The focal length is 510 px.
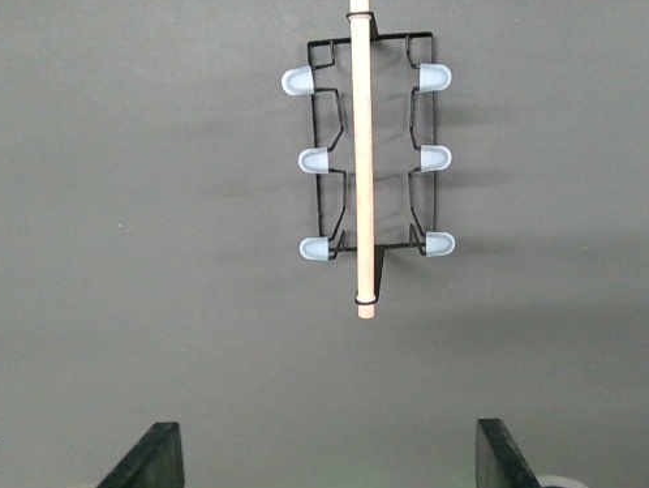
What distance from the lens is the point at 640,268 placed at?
21.85 inches

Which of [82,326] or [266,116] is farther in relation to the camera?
[82,326]

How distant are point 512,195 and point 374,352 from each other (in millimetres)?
252

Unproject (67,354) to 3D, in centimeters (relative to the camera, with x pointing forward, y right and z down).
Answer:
(68.5, -33.8, 14.6)

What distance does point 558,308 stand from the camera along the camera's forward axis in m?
0.58

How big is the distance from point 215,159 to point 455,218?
0.927ft

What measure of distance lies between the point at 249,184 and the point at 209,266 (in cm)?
11.5

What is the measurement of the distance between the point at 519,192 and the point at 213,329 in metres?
0.41

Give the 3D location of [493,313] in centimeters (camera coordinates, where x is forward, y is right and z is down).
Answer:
(59.2, 20.4, 8.4)

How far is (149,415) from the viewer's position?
694 mm

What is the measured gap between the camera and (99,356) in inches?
26.76

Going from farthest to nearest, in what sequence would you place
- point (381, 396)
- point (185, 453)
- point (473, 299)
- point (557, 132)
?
1. point (185, 453)
2. point (381, 396)
3. point (473, 299)
4. point (557, 132)

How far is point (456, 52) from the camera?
0.53 m

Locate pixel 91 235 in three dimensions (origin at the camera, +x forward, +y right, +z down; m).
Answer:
(0.636, -0.282, -0.010)

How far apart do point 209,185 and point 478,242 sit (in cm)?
32.0

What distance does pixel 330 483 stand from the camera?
2.250 ft

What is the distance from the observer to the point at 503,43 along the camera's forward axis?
0.52 meters

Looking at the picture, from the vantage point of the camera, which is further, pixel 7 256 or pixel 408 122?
pixel 7 256

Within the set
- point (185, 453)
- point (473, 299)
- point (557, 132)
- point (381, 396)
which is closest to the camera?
point (557, 132)

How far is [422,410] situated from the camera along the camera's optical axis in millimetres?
638

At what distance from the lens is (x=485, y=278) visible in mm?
583

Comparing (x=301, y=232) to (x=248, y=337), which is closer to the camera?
(x=301, y=232)

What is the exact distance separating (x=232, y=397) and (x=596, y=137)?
0.54 meters
